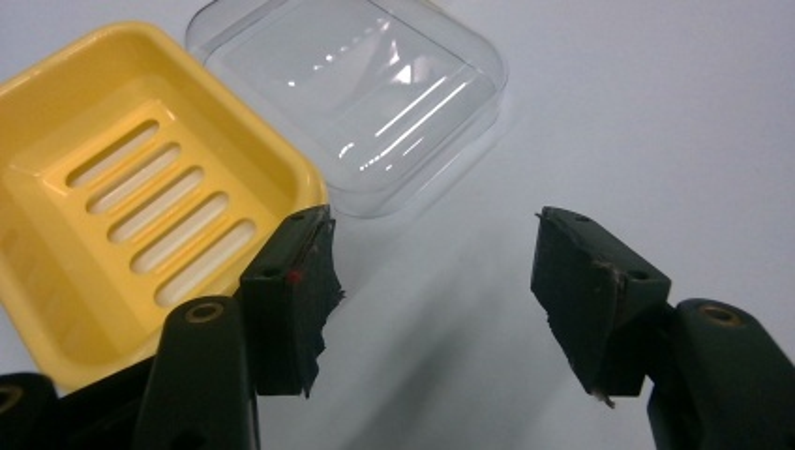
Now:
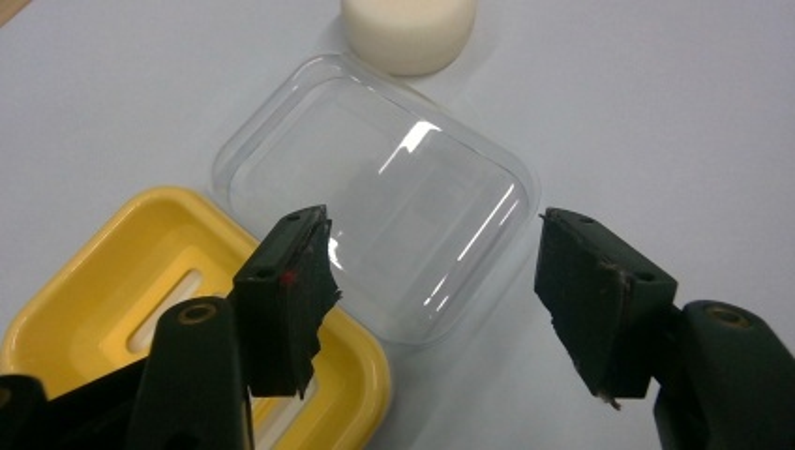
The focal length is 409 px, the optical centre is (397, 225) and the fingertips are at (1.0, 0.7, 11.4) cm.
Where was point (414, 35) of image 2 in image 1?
out of view
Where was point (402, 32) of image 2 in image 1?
out of view
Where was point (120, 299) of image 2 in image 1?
[71, 134]
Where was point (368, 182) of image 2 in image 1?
[345, 65]
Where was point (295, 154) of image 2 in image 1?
[278, 39]
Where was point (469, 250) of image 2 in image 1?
[427, 121]
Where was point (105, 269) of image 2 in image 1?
[60, 92]
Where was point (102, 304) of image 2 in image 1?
[49, 133]
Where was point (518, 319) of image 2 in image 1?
[471, 202]
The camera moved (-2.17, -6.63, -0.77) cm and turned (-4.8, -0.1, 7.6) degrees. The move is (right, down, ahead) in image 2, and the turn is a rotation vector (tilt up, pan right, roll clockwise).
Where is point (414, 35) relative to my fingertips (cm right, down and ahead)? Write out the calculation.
Same point in image 1: out of view, so can't triangulate
Estimated depth ≈ 18.2 cm
Right of the camera = (x − centre x) × depth ÷ focal length = (414 − 397) × 18.2 ÷ 409 = 0.8 cm
Down from the camera = (y − centre y) × depth ÷ focal length = (35 − 225) × 18.2 ÷ 409 = -8.5 cm
Offset = (right, down, depth) − fingertips = (0.8, -8.5, 18.2) − (1.0, 0.7, 11.4) = (-0.2, -9.2, 6.8) cm
Between the fingers? no
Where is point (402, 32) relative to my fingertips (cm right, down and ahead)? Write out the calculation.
Same point in image 1: out of view, so can't triangulate
Estimated depth ≈ 18.1 cm
Right of the camera = (x − centre x) × depth ÷ focal length = (402 − 397) × 18.1 ÷ 409 = 0.2 cm
Down from the camera = (y − centre y) × depth ÷ focal length = (32 − 225) × 18.1 ÷ 409 = -8.5 cm
Offset = (right, down, depth) − fingertips = (0.2, -8.5, 18.1) − (1.0, 0.7, 11.4) = (-0.8, -9.2, 6.7) cm
Between the fingers? no
